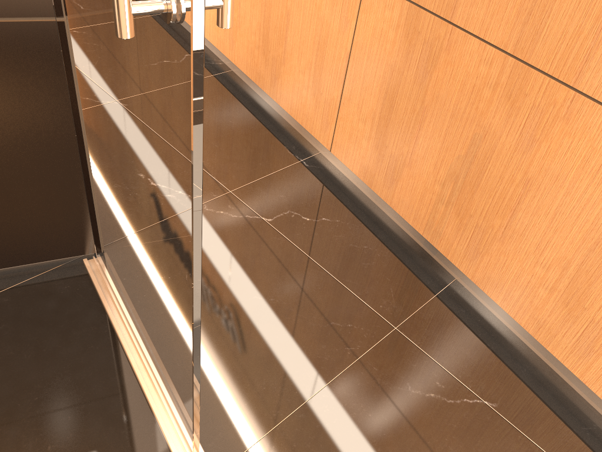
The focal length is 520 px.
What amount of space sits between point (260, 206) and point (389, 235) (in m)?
0.60

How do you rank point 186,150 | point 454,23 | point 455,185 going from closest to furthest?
point 186,150
point 454,23
point 455,185

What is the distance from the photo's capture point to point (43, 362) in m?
1.66

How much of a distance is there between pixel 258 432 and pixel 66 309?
2.64ft

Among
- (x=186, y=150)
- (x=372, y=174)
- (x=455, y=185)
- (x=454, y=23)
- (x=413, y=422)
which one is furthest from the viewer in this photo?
(x=372, y=174)

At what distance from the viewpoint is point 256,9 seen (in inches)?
111

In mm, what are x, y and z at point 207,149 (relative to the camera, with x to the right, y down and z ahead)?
(-478, -390, 2674)

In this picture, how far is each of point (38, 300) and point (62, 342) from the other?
21 centimetres

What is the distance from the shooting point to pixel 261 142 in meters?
2.79

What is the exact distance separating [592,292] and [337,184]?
1279 millimetres

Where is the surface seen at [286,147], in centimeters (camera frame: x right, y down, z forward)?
(-8, -42, 279)

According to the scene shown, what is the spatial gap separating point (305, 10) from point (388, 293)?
1.39m

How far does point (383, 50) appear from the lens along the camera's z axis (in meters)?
2.11

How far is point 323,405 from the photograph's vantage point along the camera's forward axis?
66.2 inches

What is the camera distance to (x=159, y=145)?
935mm

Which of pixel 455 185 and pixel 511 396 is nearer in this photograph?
pixel 511 396

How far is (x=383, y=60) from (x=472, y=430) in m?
1.42

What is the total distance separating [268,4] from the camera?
8.92 ft

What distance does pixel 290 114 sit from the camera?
284cm

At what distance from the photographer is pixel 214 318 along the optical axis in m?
1.88

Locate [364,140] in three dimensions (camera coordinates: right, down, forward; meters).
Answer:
(0.29, -0.39, 2.37)

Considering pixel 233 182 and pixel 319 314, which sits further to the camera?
pixel 233 182

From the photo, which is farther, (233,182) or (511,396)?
(233,182)
